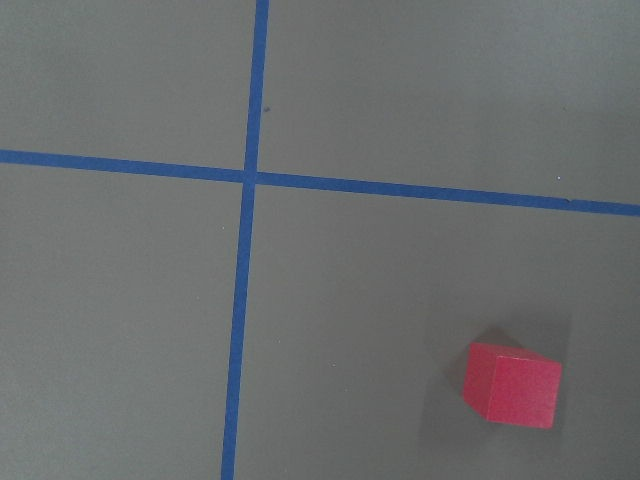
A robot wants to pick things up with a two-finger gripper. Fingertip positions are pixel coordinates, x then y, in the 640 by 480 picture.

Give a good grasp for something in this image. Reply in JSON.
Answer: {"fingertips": [[496, 328], [516, 431]]}

